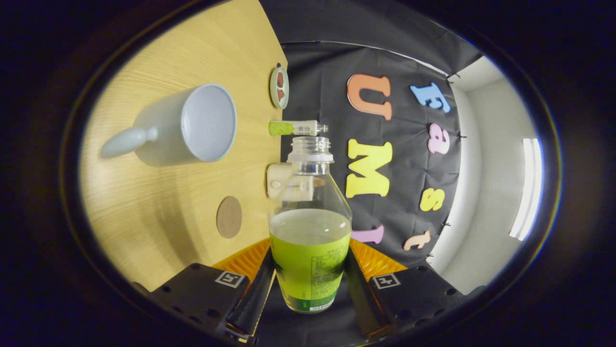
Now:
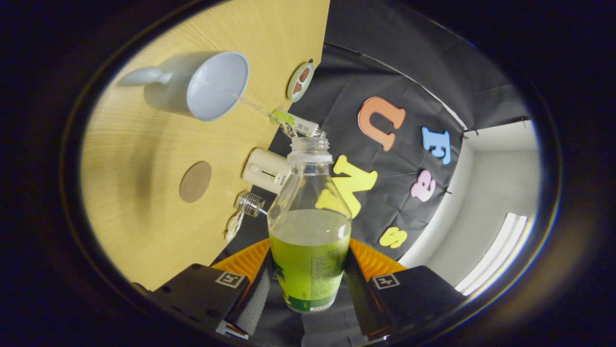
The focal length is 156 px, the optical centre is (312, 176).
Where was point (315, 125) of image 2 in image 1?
[314, 122]
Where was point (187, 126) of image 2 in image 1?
[199, 171]
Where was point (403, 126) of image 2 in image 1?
[392, 92]
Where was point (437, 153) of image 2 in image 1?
[434, 104]
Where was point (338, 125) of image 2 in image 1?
[334, 113]
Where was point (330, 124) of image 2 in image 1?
[327, 115]
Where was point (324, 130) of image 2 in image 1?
[324, 123]
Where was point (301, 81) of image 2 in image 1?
[280, 86]
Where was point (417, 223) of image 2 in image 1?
[448, 177]
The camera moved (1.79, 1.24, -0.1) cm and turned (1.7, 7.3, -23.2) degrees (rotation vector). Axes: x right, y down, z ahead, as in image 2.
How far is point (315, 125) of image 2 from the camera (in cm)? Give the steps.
Same point in image 1: (314, 122)
Lens distortion: too large to triangulate
Depth by eye ~ 54.1 cm
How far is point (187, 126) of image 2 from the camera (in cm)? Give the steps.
Same point in image 1: (199, 171)
Lens distortion: too large to triangulate
Depth by eye ~ 20.2 cm
